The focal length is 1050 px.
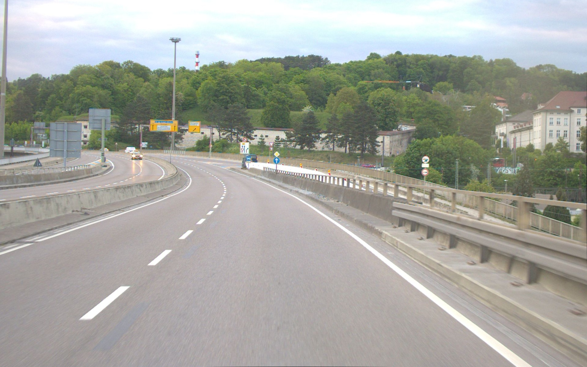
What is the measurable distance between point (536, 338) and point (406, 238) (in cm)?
1057

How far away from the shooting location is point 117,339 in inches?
365

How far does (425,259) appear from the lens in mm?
17019

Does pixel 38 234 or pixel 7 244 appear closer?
pixel 7 244

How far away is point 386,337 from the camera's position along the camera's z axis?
953 centimetres

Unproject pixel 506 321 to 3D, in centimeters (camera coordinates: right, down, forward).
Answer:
(219, 143, 1065)

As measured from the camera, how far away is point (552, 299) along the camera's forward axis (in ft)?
35.8

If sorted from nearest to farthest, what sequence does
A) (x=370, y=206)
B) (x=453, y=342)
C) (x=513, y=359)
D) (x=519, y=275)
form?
1. (x=513, y=359)
2. (x=453, y=342)
3. (x=519, y=275)
4. (x=370, y=206)

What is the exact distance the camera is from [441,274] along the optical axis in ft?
50.6

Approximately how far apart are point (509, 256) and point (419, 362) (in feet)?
19.8

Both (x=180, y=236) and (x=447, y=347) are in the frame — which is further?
(x=180, y=236)

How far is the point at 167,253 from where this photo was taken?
1864 cm

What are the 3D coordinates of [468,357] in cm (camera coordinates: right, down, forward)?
(144, 144, 855)

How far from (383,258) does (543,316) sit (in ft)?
27.1

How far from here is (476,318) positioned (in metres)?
10.8

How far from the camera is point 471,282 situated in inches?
518

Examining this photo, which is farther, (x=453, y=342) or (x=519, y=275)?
(x=519, y=275)

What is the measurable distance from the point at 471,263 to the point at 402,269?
51.1 inches

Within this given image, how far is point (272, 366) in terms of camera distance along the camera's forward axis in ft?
26.5

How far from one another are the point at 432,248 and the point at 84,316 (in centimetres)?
817

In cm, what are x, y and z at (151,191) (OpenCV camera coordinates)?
(-699, 57, 5228)

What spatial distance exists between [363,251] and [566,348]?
1068cm

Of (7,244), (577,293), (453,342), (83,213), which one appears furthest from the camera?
(83,213)
